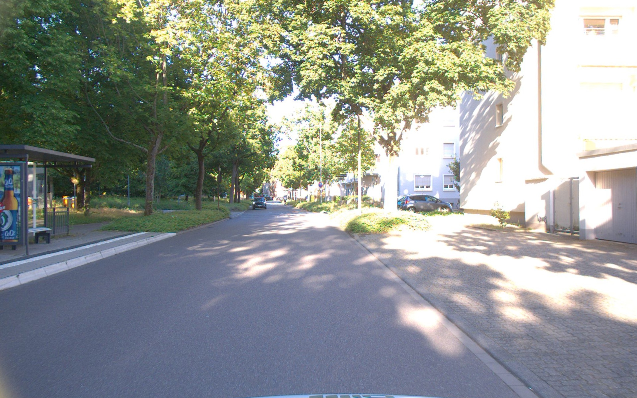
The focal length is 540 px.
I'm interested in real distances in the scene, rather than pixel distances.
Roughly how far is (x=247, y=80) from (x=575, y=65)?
16.3 metres

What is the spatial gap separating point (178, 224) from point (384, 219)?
9050mm

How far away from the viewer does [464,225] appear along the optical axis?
23345 mm

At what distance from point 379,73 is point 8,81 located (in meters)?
12.5

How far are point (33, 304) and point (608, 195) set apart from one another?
14.5 meters

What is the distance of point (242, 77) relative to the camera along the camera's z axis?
3261 centimetres

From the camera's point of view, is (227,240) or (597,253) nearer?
(597,253)

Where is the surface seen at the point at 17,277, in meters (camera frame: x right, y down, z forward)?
(-5.51, 1.40, 9.65)

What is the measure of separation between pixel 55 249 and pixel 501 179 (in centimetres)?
2131

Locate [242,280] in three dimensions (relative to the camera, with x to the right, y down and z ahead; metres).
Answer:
(-1.42, 1.42, 9.42)

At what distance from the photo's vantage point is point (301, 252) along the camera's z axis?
14.1m

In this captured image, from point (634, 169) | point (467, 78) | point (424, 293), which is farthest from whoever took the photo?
point (467, 78)

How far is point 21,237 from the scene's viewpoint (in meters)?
12.6

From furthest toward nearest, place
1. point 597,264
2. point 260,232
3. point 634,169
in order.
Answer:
point 260,232 > point 634,169 > point 597,264

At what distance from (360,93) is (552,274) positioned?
12.9 meters

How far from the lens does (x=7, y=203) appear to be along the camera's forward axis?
12551 millimetres

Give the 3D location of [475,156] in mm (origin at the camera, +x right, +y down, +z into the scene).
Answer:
(8867, -2216, 31333)

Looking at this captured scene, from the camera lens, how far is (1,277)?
925cm

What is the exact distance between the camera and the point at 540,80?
23.2m

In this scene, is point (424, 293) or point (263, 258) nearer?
point (424, 293)

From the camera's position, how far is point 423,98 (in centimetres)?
1858

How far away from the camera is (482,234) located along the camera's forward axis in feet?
58.3

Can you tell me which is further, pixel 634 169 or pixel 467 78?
pixel 467 78
